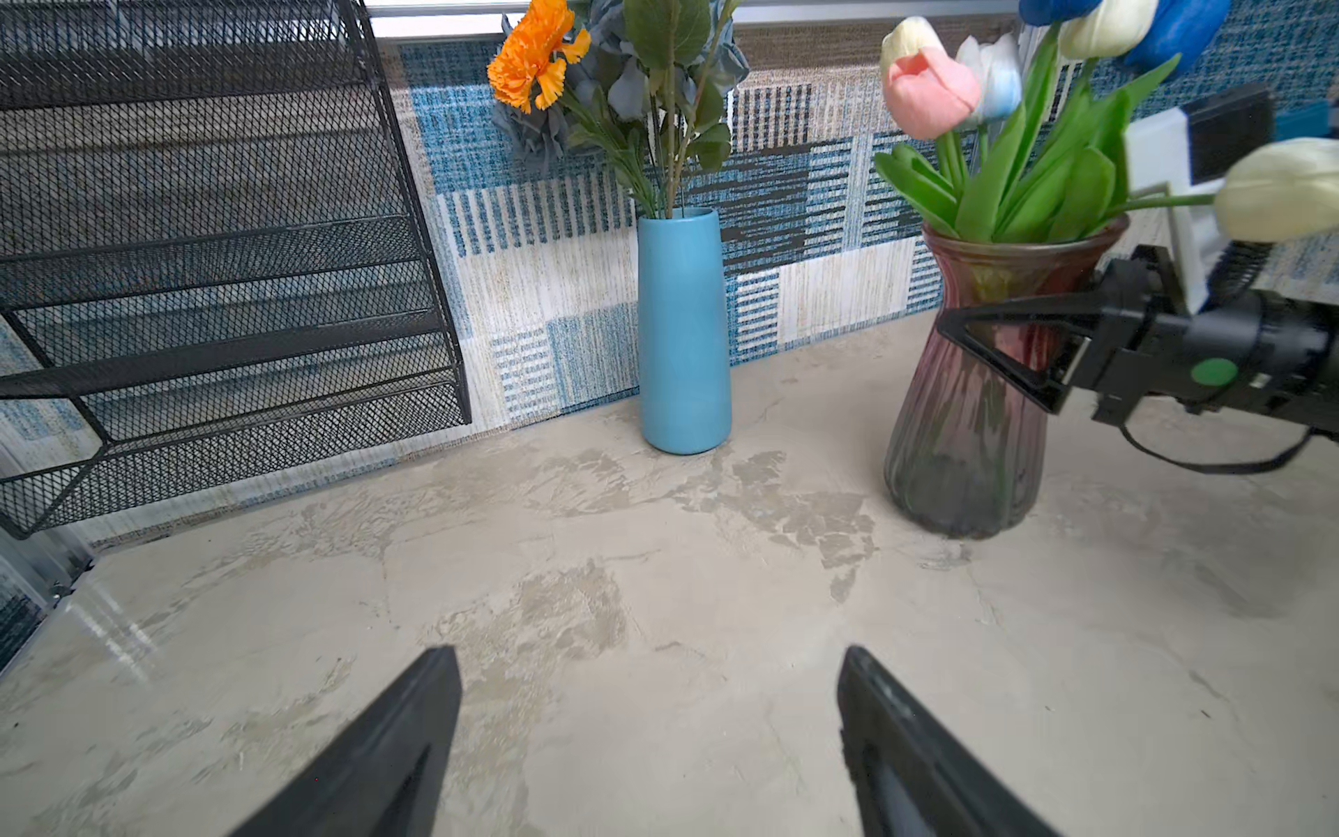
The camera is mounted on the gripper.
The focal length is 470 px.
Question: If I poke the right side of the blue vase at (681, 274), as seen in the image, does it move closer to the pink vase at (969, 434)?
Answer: no

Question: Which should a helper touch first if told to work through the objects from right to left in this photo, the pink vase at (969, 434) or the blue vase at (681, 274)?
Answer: the pink vase

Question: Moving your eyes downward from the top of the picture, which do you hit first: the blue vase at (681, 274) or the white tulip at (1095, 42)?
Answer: the white tulip

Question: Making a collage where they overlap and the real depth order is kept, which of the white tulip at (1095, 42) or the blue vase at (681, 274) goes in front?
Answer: the white tulip

